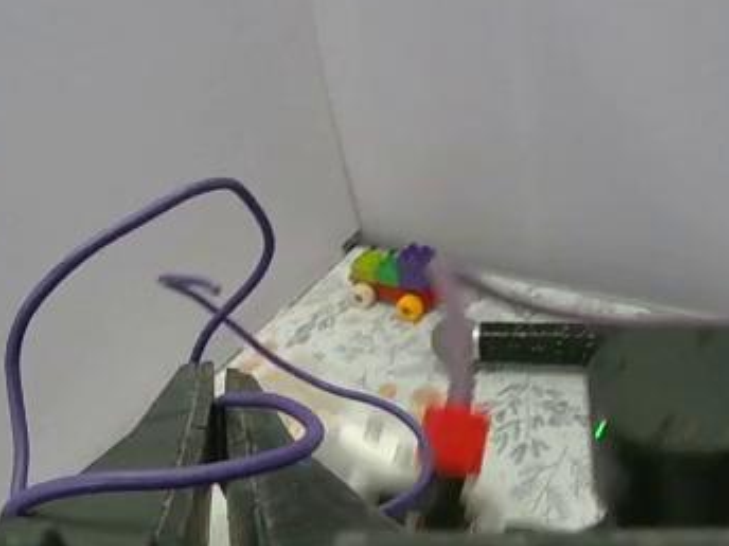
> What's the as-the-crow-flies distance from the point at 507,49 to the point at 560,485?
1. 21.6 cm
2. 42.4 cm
2
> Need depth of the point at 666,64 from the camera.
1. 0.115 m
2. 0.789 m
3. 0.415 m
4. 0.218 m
2
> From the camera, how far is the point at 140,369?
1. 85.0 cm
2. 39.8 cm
1
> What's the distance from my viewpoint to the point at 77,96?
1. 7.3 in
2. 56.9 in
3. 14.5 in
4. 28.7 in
4
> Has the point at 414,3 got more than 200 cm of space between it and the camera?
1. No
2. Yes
1
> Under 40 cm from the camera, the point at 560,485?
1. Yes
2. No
2
